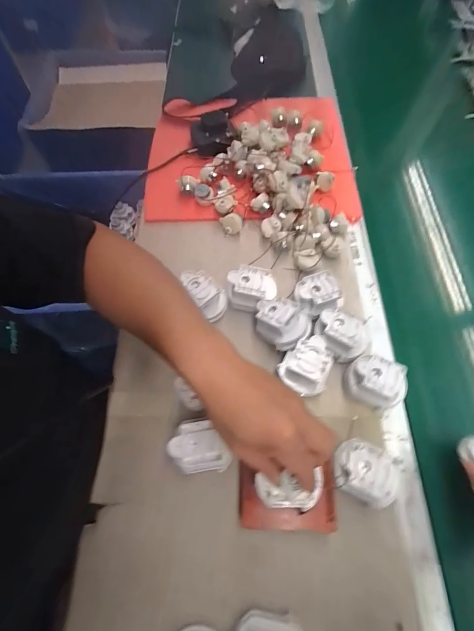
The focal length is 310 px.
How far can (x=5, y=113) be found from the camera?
118.7cm

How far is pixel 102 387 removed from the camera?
41.2 centimetres

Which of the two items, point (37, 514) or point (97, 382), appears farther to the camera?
point (97, 382)

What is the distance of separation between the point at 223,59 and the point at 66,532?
1.152 metres

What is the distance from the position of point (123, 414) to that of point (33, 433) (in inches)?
4.20

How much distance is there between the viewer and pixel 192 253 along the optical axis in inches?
20.81

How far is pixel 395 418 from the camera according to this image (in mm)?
395

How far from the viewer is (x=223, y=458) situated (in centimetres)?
33.1

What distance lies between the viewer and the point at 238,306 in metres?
0.437

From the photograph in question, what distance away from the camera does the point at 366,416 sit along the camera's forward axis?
1.272 feet

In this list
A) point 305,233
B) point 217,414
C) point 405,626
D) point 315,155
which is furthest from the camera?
point 315,155

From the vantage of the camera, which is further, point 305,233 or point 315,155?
point 315,155

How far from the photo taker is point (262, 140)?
53.4cm

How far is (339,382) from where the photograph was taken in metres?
0.405

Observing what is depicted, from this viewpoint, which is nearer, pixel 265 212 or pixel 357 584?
pixel 357 584

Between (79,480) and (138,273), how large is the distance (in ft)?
0.859

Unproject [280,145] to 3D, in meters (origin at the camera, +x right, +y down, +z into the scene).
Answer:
(0.077, -0.301, 0.544)

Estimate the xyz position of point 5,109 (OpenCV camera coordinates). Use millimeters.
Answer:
(-893, -798, 1186)

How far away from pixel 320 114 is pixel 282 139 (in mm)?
122

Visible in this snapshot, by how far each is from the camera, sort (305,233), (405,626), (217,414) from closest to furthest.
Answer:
(217,414), (405,626), (305,233)

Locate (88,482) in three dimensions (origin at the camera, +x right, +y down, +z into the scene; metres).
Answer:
(-0.178, 0.201, 0.369)

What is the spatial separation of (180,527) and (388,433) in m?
0.275

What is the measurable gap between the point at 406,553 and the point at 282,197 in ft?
1.621
